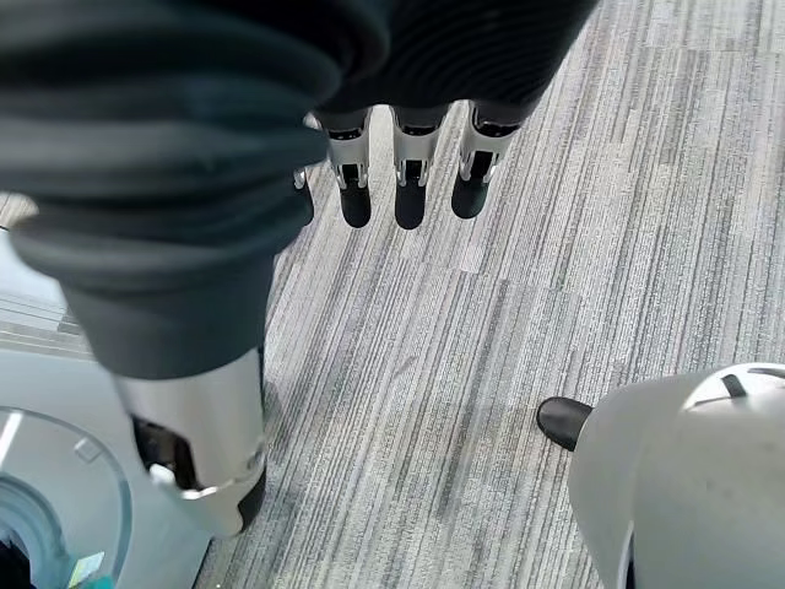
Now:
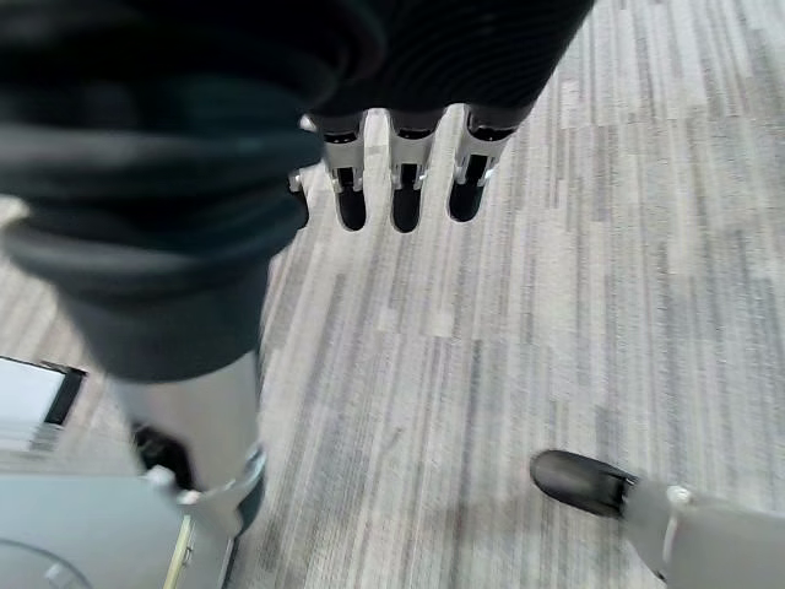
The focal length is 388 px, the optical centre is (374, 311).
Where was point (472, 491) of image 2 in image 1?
[476, 423]
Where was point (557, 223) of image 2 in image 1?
[618, 161]
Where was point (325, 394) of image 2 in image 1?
[342, 314]
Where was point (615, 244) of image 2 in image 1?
[677, 193]
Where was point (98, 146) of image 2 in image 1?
on the gripper
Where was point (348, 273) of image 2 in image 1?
[379, 191]
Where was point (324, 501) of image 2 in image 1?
[332, 413]
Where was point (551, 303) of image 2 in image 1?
[592, 250]
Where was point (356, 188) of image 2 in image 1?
on the gripper
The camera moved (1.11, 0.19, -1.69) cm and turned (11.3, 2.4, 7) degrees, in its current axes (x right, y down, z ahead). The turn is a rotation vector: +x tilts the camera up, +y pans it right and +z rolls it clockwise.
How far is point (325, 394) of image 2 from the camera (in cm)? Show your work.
Same point in image 1: (342, 314)
Lens distortion: small
Without the rotation = (342, 314) rotated by (-11.3, -2.4, -7) degrees = (330, 397)
Parallax in x = 330 − 325 = 5 px, too small to triangulate
Estimated depth ≈ 67.1 cm
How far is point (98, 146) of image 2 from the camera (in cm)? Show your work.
Same point in image 1: it moves with the camera, so can't triangulate
Estimated depth ≈ 4.3 cm
